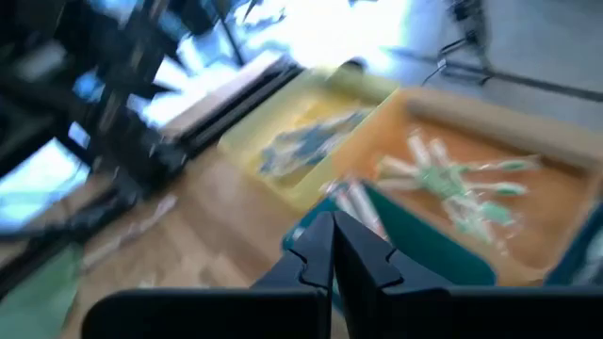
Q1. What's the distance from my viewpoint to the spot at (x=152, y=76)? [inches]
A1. 12.1 in.

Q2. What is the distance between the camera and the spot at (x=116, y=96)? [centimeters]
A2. 31.5 cm.

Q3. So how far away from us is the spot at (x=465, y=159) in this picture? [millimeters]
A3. 414 mm.

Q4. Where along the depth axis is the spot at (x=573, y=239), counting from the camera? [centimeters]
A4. 26.2 cm.

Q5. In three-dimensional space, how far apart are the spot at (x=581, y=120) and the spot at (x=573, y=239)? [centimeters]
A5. 157.2 cm.

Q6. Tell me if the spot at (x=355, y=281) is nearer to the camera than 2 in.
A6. Nope.

